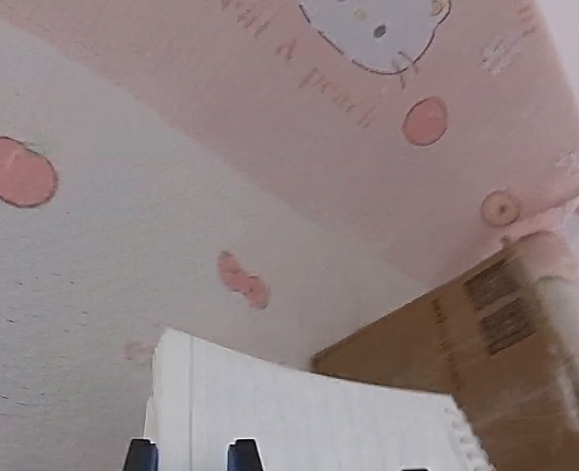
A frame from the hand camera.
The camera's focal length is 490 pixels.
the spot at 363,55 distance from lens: 493 mm
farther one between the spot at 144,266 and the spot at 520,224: The spot at 520,224
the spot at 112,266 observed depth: 280 mm
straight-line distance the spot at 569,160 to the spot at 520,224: 162 mm
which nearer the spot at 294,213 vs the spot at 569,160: The spot at 294,213
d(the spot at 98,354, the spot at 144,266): 81 mm
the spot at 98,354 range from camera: 235 mm
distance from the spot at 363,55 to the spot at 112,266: 354 mm
